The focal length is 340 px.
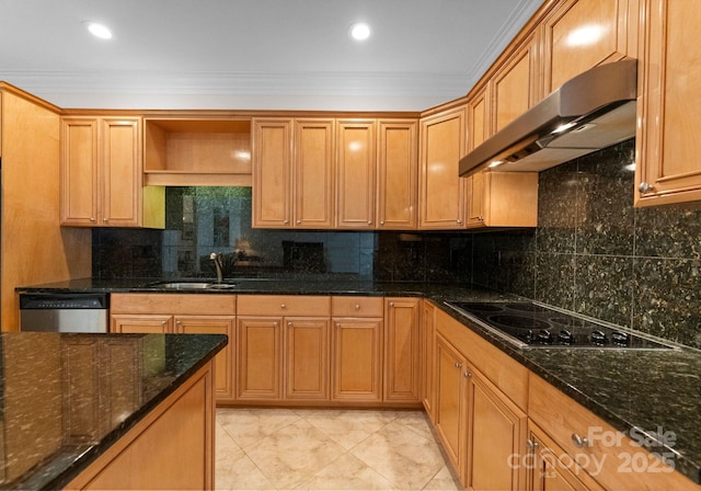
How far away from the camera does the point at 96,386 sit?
0.82 m

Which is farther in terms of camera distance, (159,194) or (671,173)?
(159,194)

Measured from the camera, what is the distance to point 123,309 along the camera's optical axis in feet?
8.31

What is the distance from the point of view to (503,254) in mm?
2576

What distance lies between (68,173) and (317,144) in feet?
6.84

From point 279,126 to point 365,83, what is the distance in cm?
86

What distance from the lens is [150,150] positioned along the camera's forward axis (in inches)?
115

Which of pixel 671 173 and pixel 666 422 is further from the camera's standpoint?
pixel 671 173

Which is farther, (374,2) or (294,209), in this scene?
(294,209)

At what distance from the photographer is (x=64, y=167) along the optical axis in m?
2.85

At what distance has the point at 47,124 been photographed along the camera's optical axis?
2.71 metres

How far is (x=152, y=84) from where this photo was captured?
9.96 ft

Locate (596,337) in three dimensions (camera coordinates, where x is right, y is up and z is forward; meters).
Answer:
(0.94, -0.35, 1.32)

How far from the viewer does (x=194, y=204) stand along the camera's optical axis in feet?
10.5

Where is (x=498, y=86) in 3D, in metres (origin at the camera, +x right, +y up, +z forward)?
(0.87, 0.93, 2.02)

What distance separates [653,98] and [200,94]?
3.17m

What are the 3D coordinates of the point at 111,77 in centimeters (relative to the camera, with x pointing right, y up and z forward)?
(-211, 148, 303)

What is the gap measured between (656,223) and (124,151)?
3506 mm

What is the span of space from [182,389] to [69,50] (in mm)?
3069

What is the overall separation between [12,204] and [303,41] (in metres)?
2.36

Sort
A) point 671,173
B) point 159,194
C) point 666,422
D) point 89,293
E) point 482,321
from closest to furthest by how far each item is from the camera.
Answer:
point 666,422 → point 671,173 → point 482,321 → point 89,293 → point 159,194

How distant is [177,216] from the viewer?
3201 mm

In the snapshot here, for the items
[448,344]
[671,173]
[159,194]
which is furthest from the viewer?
[159,194]
